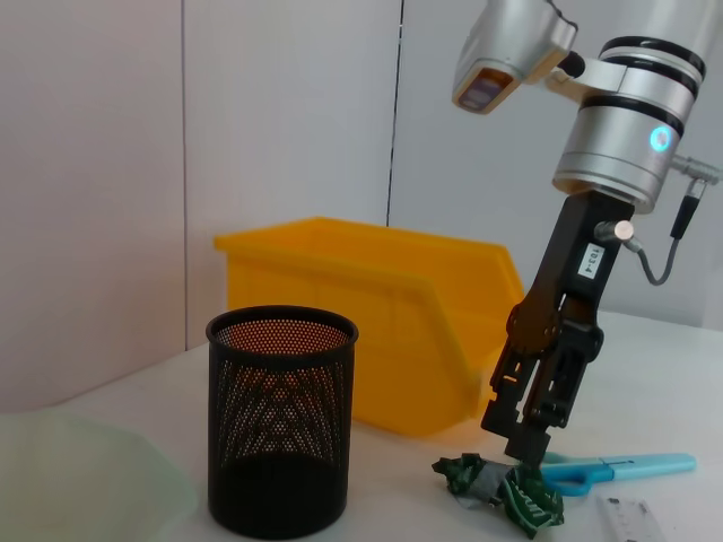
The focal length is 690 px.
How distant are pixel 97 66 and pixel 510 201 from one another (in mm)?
536

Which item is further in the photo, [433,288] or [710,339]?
[710,339]

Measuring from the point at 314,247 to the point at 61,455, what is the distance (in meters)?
0.317

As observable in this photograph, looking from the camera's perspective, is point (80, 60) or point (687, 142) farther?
point (687, 142)

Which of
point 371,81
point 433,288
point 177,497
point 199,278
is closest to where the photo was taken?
point 177,497

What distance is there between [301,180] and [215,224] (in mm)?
143

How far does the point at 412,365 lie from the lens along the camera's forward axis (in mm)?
447

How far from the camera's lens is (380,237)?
599 mm

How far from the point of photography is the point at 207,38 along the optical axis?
0.580 metres

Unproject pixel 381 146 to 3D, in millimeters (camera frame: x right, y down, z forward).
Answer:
(35, -166, 888)

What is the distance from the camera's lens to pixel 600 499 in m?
0.410

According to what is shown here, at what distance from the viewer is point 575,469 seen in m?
0.424

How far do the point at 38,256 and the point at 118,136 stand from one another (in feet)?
0.353

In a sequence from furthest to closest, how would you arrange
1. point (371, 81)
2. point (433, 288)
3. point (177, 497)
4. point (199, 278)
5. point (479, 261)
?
point (371, 81)
point (199, 278)
point (479, 261)
point (433, 288)
point (177, 497)

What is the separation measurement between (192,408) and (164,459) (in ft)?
0.602

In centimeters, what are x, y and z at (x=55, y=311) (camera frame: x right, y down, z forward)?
(-20.9, 2.6, 48.8)

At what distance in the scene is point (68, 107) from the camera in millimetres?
471

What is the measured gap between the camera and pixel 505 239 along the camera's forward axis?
87.8 cm

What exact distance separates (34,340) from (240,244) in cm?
15.4

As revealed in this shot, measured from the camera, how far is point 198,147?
58.8 cm

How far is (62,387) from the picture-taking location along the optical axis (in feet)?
1.648

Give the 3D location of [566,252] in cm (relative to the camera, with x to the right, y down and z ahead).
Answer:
(11.3, -1.2, 36.9)

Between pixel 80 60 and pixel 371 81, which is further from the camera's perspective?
pixel 371 81
